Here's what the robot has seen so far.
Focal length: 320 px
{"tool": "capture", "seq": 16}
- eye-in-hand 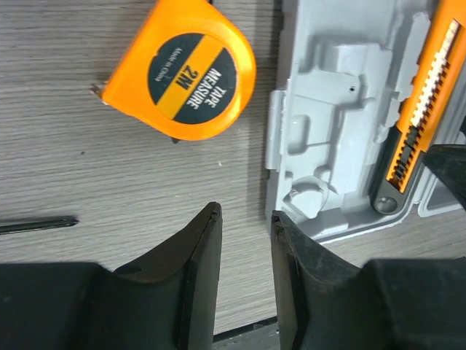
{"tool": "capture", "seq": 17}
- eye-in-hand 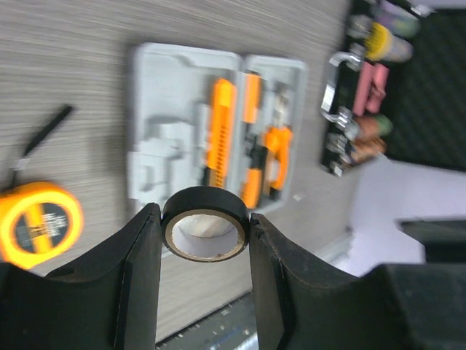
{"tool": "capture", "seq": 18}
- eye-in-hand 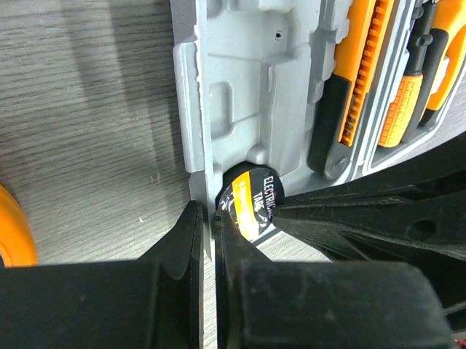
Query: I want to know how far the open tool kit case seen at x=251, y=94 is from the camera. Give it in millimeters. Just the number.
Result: 138
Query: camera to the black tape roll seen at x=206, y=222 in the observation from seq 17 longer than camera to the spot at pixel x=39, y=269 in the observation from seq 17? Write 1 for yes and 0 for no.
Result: 0
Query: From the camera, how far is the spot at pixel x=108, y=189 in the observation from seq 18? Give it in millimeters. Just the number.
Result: 128
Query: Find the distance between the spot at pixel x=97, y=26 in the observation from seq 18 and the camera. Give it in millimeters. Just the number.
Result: 99
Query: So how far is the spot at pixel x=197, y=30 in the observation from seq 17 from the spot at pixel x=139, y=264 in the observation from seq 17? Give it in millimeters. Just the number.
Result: 270
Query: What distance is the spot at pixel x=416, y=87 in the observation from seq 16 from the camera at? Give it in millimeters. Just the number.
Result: 183
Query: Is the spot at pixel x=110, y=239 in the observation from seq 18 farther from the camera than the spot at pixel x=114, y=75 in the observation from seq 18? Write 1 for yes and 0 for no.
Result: 1
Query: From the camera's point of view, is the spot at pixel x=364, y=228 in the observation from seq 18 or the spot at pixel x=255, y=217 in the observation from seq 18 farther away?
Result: spot at pixel x=255, y=217 in the observation from seq 18
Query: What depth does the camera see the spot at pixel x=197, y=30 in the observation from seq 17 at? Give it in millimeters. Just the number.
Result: 299
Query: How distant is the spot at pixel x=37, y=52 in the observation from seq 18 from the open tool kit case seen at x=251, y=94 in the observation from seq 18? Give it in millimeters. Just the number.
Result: 82
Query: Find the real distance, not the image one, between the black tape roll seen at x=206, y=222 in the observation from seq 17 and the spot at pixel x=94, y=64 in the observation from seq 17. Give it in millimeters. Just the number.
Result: 167
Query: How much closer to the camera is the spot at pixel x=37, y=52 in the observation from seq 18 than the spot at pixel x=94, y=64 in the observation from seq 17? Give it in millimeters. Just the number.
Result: 146
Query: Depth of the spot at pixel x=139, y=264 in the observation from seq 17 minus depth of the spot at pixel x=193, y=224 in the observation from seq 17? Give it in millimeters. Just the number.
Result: -66
